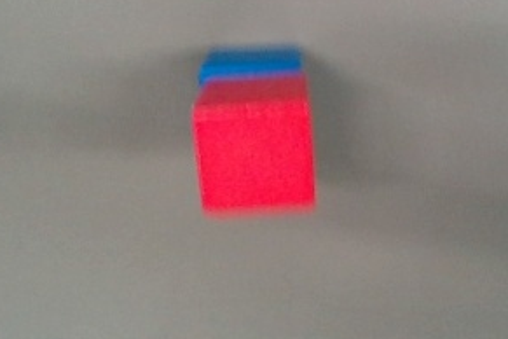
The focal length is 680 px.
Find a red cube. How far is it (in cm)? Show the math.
Position in the image: (254, 145)
Endpoints: (251, 79), (256, 208)
Apparent span = sqrt((256 - 251)^2 + (208 - 79)^2) = 129 px
Physical span: about 5.7 cm
Distance from the camera = focal length * physical span / apparent span = 680 * 5.7 / 129 = 30.0 cm
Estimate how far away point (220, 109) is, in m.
0.282
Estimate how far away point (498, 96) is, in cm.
37.7
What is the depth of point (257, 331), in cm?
41.7
